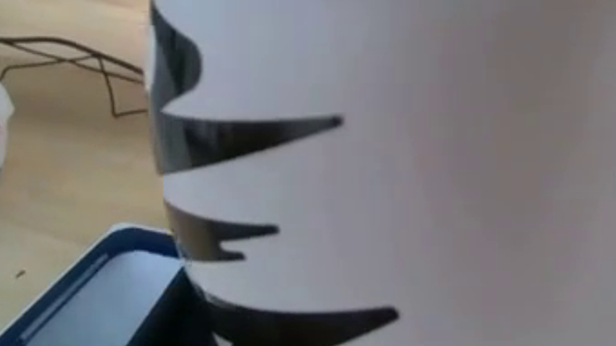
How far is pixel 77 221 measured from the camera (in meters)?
0.431

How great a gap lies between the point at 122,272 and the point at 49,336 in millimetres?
37

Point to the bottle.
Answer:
(486, 169)

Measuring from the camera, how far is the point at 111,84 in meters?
0.662

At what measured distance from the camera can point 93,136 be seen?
0.553 metres

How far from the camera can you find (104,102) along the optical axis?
2.054 ft

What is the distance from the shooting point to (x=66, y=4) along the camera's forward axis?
2.243 ft

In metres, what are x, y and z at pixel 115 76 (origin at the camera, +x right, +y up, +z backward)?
(-0.201, 0.100, -0.680)

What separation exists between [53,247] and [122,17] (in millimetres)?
320

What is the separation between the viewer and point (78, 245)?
0.405 metres

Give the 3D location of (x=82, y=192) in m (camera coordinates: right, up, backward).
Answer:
(-0.162, -0.016, -0.467)

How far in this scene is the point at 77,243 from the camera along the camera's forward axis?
1.338ft

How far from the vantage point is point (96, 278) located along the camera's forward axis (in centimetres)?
26.7
